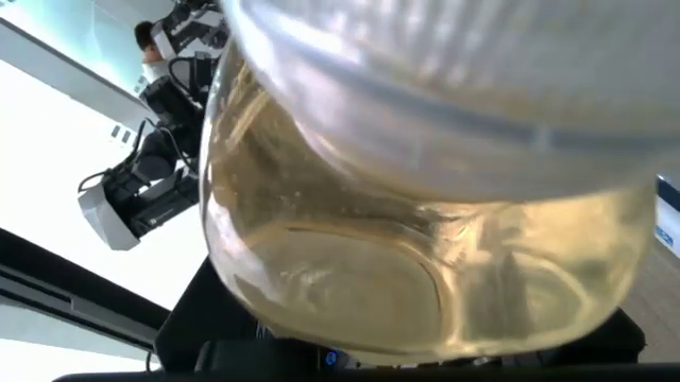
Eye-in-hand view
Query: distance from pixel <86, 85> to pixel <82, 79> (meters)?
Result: 0.058
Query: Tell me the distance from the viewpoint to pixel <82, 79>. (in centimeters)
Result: 288.1
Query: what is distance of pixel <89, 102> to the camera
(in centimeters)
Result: 289.4
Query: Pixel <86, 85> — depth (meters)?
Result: 2.892
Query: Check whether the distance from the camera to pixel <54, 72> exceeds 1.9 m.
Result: yes
